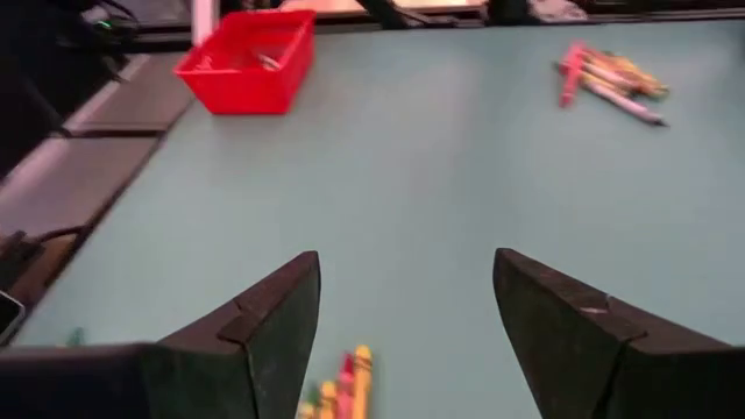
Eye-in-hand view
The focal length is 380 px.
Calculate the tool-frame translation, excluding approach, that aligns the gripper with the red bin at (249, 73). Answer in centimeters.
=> left 13 / up 5
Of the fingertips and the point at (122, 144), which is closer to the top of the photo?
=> The point at (122, 144)
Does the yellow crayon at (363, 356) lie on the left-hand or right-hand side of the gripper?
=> left
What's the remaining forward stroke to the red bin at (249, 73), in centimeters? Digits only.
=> 28
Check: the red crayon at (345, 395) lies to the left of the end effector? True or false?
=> True
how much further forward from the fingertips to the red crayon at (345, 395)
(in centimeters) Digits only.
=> 5
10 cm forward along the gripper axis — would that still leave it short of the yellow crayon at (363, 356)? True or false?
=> False
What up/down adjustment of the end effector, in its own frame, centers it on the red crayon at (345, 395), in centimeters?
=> down 11
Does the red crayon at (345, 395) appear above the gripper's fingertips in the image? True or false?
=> False
